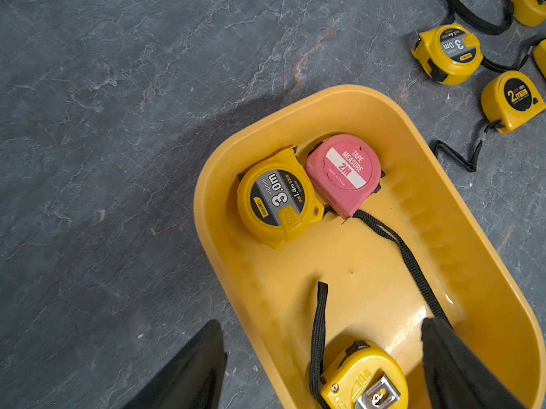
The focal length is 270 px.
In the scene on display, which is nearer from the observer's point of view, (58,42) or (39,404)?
(39,404)

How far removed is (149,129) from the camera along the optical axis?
0.247m

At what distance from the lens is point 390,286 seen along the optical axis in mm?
221

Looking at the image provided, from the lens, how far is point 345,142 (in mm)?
221

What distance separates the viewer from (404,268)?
224mm

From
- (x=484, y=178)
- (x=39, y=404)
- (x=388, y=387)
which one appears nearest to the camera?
(x=388, y=387)

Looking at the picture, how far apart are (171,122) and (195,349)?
20.4 cm

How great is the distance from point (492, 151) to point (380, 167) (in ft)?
0.494

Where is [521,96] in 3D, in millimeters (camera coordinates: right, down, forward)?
(261, -106, 233)

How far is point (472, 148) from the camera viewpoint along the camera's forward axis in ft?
0.821

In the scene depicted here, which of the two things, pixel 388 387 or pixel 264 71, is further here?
pixel 264 71

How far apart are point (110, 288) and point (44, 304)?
0.041 metres

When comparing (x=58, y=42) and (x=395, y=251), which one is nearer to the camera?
(x=395, y=251)

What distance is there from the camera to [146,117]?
248mm

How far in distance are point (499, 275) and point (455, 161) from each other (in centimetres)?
12.5

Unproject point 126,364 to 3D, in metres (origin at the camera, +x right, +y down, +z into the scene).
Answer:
(-0.100, 0.105, 0.218)

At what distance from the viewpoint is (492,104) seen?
0.789 feet

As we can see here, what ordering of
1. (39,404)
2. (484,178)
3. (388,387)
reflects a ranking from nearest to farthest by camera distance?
(388,387) < (39,404) < (484,178)

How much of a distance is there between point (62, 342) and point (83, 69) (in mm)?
202

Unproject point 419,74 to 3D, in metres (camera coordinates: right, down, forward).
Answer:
(0.161, -0.135, 0.264)

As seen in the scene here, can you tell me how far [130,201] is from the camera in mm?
236

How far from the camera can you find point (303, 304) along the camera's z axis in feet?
0.720

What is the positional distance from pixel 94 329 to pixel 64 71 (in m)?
0.198
